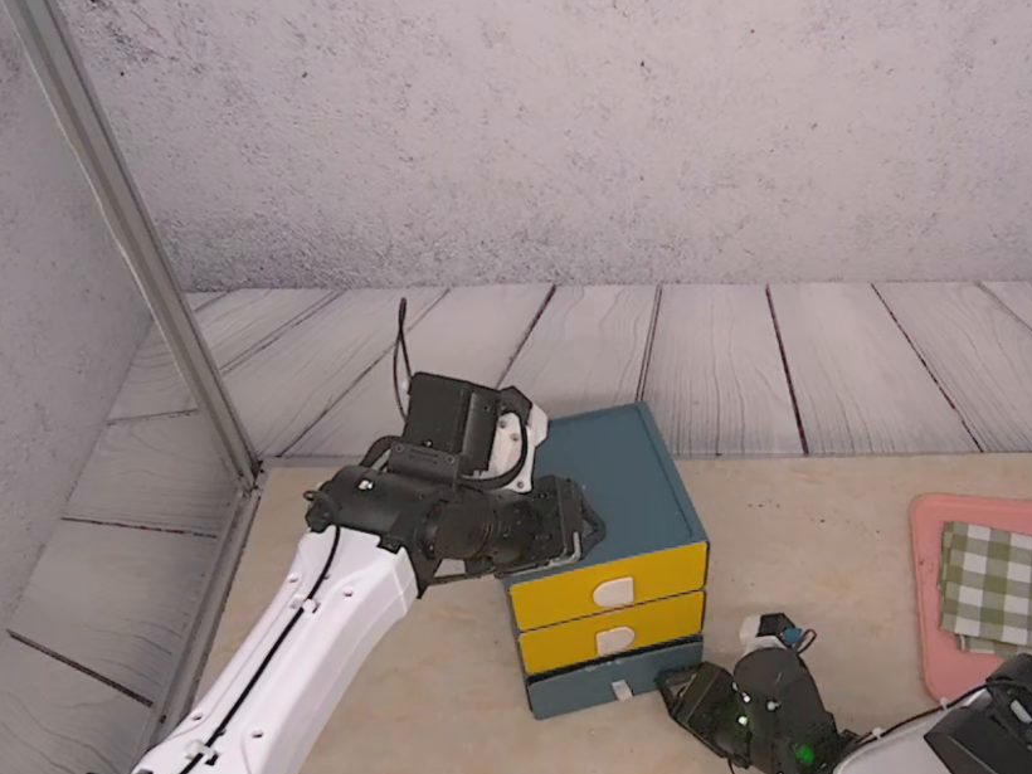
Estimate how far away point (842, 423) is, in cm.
123.8
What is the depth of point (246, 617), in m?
1.09
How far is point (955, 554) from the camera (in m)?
1.11
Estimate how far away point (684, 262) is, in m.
1.06
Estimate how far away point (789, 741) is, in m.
0.79
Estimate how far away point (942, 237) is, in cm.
103.3
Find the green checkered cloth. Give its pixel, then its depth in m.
(1003, 594), 1.081 m
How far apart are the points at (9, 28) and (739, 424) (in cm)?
84.7
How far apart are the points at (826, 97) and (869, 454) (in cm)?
48.6
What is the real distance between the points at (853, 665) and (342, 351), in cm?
70.6
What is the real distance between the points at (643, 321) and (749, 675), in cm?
49.1
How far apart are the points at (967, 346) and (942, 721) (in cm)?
68.6
